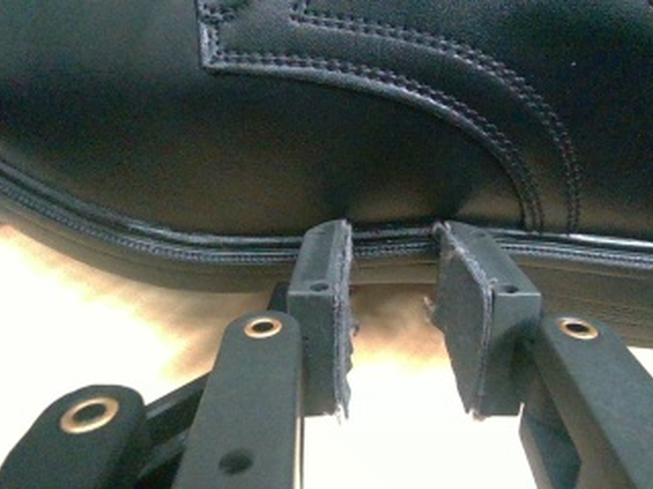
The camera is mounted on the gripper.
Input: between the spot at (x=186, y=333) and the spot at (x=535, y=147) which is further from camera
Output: the spot at (x=186, y=333)
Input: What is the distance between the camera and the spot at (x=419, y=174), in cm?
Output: 9.4 cm
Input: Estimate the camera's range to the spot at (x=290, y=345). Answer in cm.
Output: 6.6 cm
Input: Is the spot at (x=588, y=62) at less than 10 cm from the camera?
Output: yes
